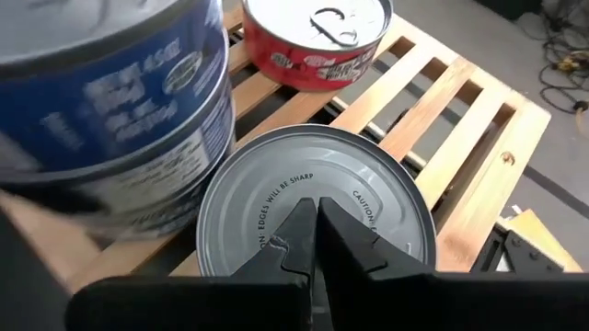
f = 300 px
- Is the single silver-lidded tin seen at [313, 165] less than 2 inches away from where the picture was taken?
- Nope.
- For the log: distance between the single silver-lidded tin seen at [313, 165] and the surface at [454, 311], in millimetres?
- 80 millimetres or so.
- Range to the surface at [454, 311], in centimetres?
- 3.5 centimetres from the camera.
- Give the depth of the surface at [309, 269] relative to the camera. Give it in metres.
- Maybe 0.061 metres.
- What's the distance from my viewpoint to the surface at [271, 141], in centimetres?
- Estimated at 11.4 centimetres.
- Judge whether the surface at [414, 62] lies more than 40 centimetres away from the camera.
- Nope.
